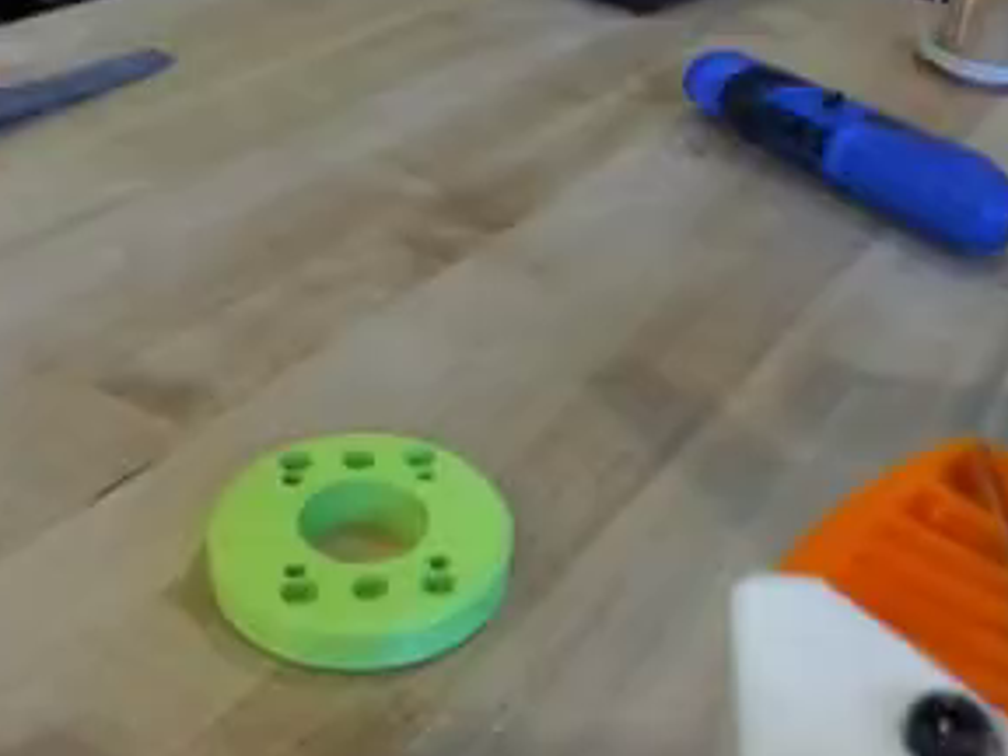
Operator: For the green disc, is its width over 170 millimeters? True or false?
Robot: false
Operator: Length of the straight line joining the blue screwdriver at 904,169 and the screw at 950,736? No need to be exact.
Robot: about 525 millimeters
